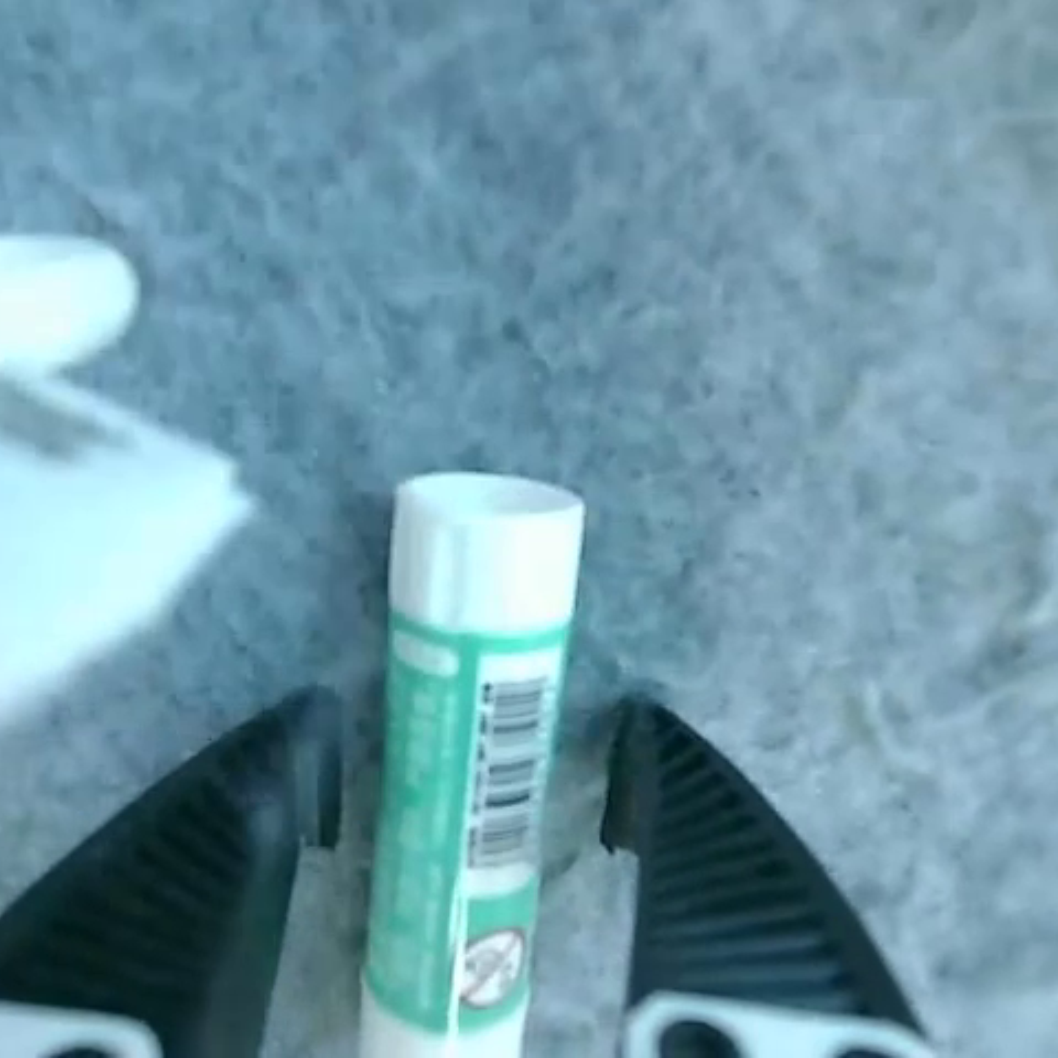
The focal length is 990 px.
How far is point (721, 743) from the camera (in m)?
0.12
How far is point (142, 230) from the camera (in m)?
0.11
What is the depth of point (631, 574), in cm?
11.5
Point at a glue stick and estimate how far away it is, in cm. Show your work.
Pixel: (483, 706)
Opposite edges: (384, 762), (549, 773)
Size in pixels = sqrt((549 - 384)^2 + (773 - 762)^2) = 165 px
Physical size: about 1.8 cm
Distance from the camera = focal length * physical size / size in pixels = 990 * 1.8 / 165 = 10.8 cm
